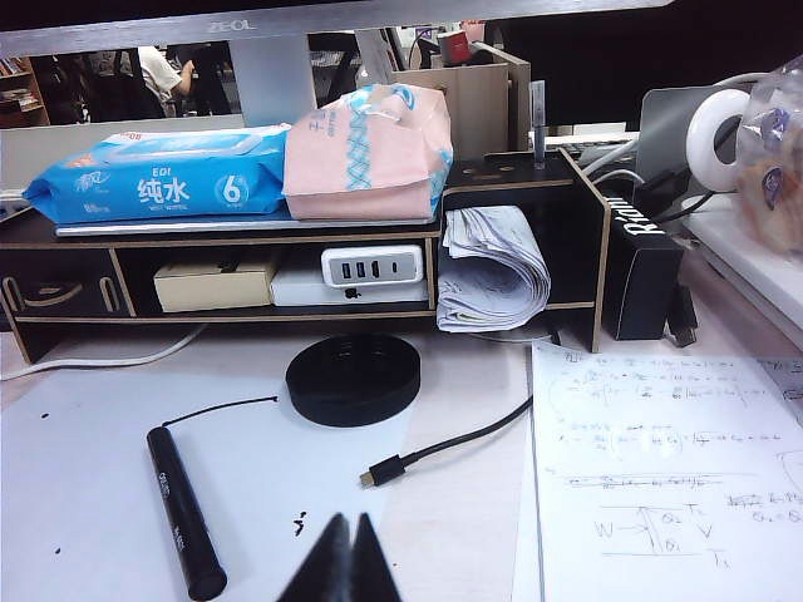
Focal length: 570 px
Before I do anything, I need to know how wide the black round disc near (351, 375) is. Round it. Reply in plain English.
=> The black round disc near (351, 375) is approximately 10 centimetres in width.
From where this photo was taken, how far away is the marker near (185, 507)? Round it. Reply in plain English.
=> Measured from the camera, the marker near (185, 507) is 31 centimetres away.
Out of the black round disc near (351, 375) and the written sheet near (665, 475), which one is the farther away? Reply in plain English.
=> Of the two, the black round disc near (351, 375) and the written sheet near (665, 475), the farther is the black round disc.
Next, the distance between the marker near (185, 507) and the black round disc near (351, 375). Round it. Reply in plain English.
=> The straight-line distance between the marker near (185, 507) and the black round disc near (351, 375) is 15 centimetres.
